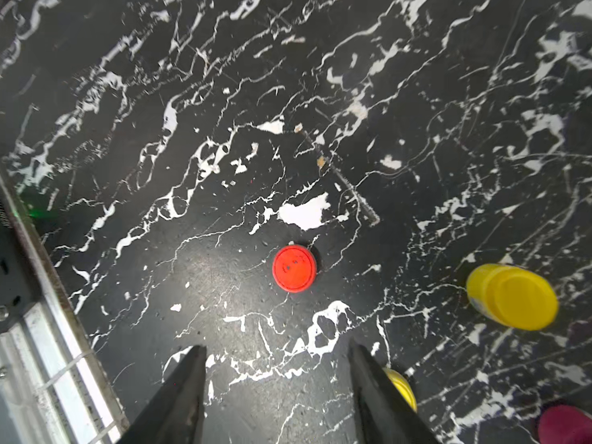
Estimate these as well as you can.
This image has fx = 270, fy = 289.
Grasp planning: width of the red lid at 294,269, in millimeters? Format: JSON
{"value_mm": 34}
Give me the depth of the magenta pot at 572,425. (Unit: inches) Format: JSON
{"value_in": 6.1}
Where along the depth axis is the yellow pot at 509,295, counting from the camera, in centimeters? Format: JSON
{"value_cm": 15.4}
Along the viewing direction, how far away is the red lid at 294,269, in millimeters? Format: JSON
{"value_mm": 203}
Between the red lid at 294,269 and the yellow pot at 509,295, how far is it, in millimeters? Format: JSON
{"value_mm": 130}
